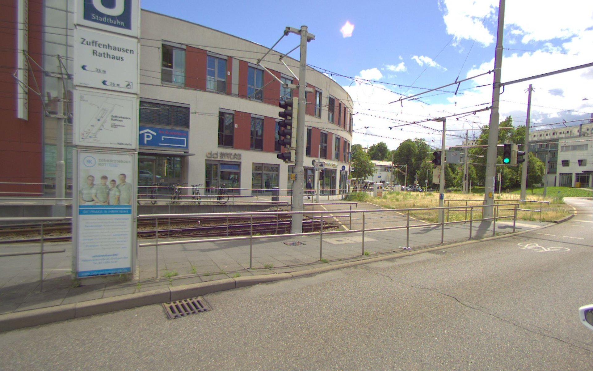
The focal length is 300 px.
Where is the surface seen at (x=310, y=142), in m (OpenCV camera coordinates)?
(1.23, -4.43, 31.22)

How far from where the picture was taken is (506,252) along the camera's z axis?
7.04 meters

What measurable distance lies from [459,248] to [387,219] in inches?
208

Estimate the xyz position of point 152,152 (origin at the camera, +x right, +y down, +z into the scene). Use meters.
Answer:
(-10.71, -2.49, 22.27)

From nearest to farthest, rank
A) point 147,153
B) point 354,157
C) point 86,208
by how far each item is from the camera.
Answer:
point 86,208 → point 147,153 → point 354,157

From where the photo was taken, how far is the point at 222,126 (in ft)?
79.1

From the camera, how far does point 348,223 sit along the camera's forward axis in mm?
11327

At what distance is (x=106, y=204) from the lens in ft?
13.8

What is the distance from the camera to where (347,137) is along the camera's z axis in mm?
41231

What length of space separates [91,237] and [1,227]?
11.0 metres

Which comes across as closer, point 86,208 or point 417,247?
point 86,208

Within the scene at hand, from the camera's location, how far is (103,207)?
4.19 m

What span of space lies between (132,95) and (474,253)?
7296 mm

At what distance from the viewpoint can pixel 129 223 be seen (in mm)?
4304

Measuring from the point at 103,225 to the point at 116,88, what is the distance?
1.82 metres

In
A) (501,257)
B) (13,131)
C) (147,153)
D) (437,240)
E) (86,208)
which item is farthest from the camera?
(147,153)

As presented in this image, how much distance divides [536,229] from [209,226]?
457 inches

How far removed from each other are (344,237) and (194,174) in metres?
17.1

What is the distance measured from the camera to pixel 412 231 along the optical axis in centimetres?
976

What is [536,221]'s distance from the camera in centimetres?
1239

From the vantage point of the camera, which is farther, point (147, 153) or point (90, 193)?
point (147, 153)

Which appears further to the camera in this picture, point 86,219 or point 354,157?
point 354,157

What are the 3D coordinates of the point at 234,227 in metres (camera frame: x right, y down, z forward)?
(-2.46, 1.45, 11.58)
